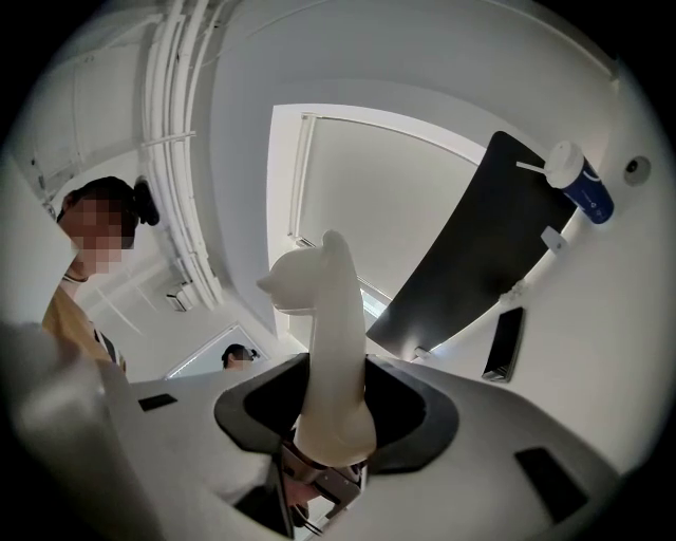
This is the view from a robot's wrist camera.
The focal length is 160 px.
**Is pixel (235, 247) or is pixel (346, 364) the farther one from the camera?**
pixel (235, 247)

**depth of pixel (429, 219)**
approximately 0.549 m

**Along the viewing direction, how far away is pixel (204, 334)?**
approximately 1.650 m

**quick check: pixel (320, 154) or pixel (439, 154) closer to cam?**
pixel (439, 154)

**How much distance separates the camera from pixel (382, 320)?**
approximately 0.589 m

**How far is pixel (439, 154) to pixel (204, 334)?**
approximately 2.707 m

